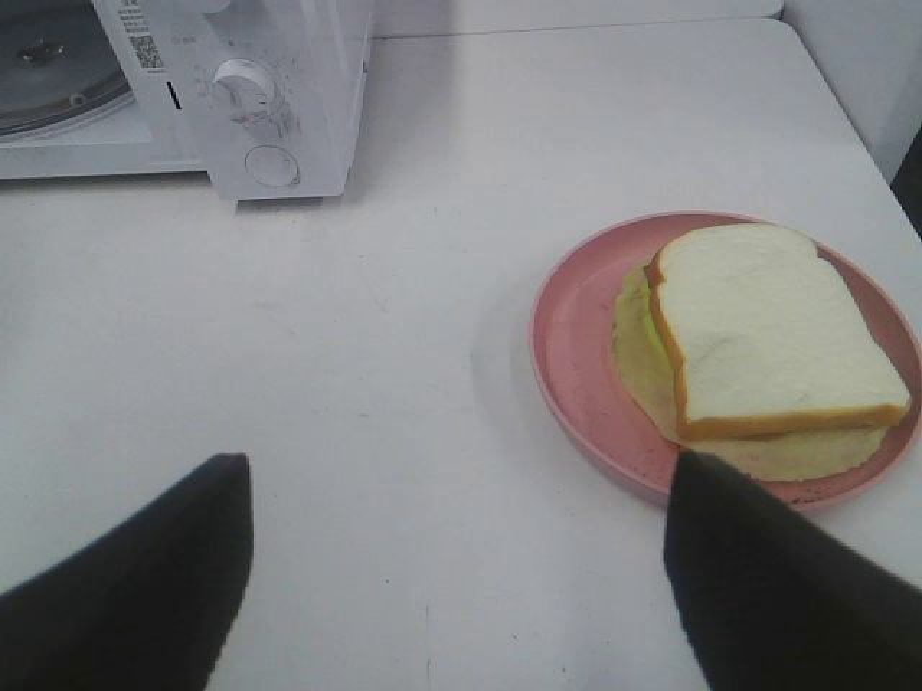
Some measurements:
How much more forward travel do the fingers need to be level with the round button located at (x=270, y=164)? Answer: 40.4 cm or so.
Is the round pink plate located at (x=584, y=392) beyond where the jaws end up after a 70 cm advance along their pointing direction? Answer: no
The gripper must shift which way to line up with the round pink plate, left or right? Answer: Right, no doubt.
left or right of the jaws: the round button located at (x=270, y=164) Answer: Left for the round button located at (x=270, y=164).
